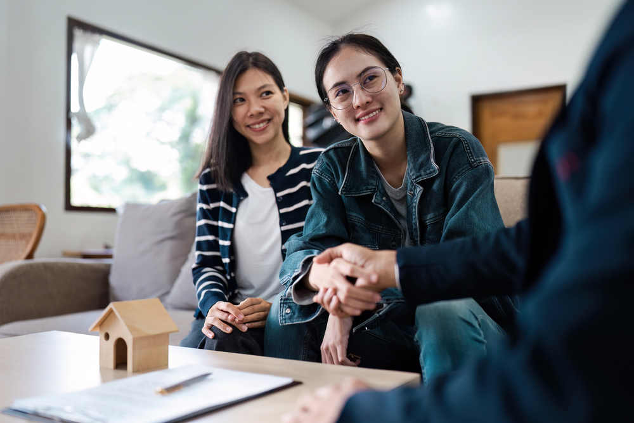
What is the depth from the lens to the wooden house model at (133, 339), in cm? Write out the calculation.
Opposite edges: (89, 329), (178, 329)
Actual size parallel to the image plane ≈ 15.2 cm
Apparent size = 178 - 89 = 89 px
Focal length ≈ 510 px
Depth = focal length · actual size / apparent size = 510 · 15.2 / 89 = 87.1 cm
